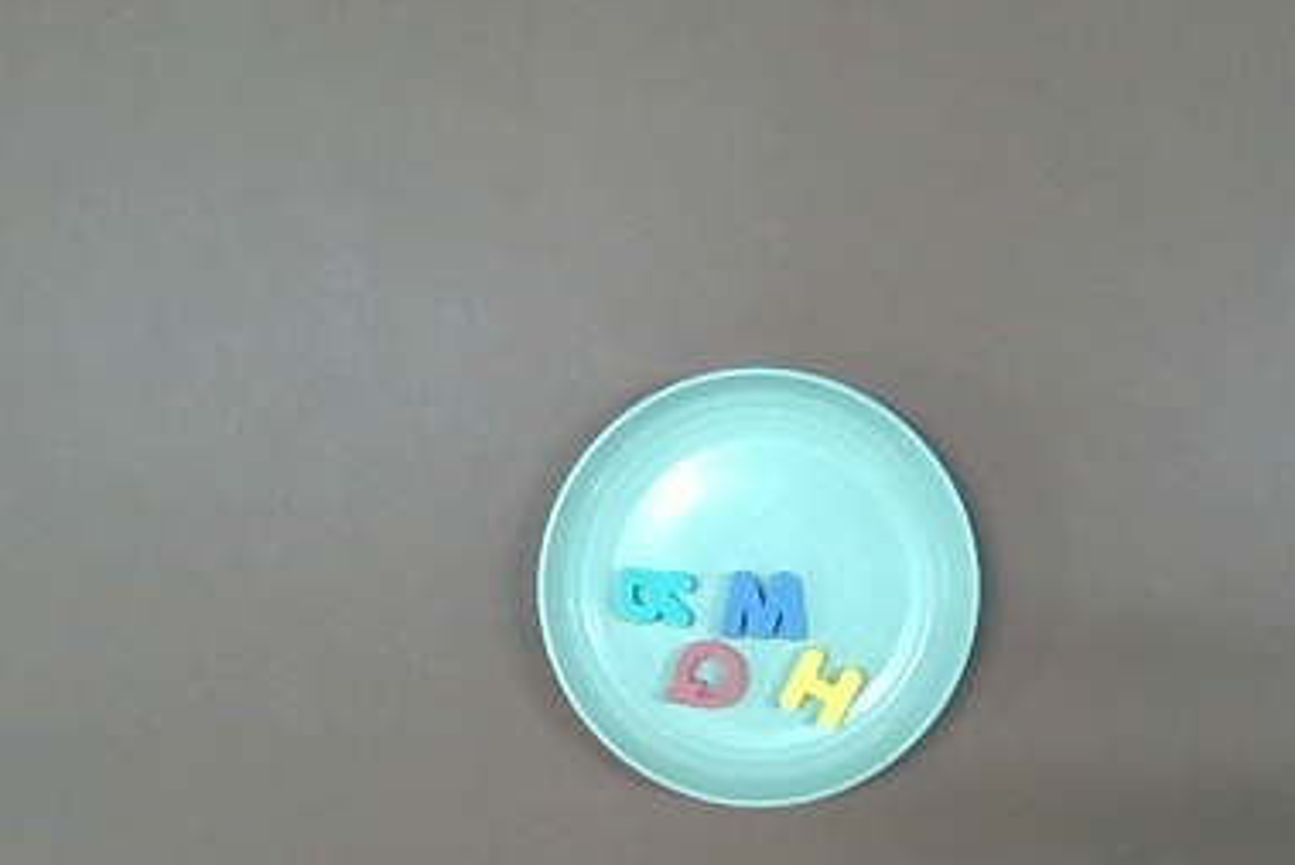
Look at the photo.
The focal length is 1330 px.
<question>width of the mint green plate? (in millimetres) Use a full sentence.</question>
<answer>In reality, the mint green plate is 199 millimetres wide.</answer>
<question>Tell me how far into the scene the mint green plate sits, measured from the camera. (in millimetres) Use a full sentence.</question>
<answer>Looking through the camera, the mint green plate is about 617 millimetres away.</answer>
